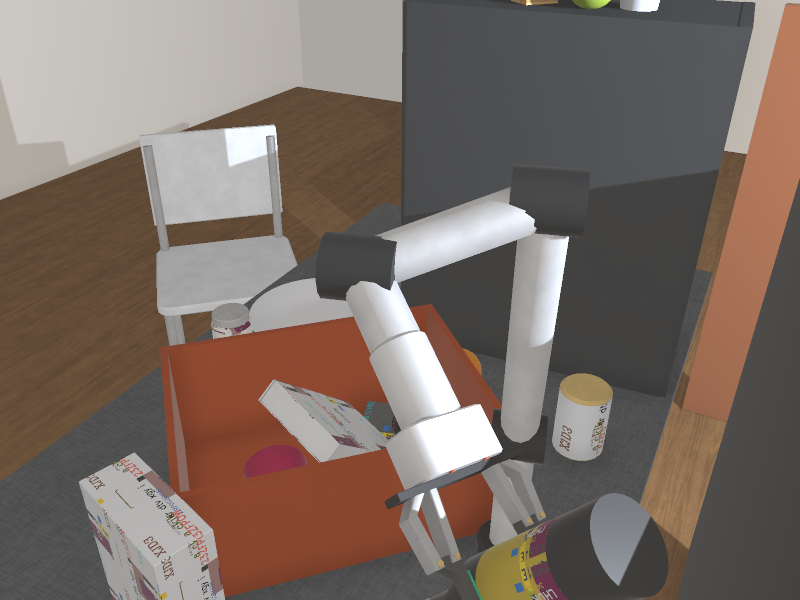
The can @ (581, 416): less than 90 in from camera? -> yes
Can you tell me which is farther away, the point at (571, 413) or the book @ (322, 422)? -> point at (571, 413)
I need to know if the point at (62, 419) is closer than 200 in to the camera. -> yes
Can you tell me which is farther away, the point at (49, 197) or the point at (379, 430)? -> point at (49, 197)
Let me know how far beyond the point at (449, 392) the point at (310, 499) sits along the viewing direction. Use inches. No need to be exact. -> 12
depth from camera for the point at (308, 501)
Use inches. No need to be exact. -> 33
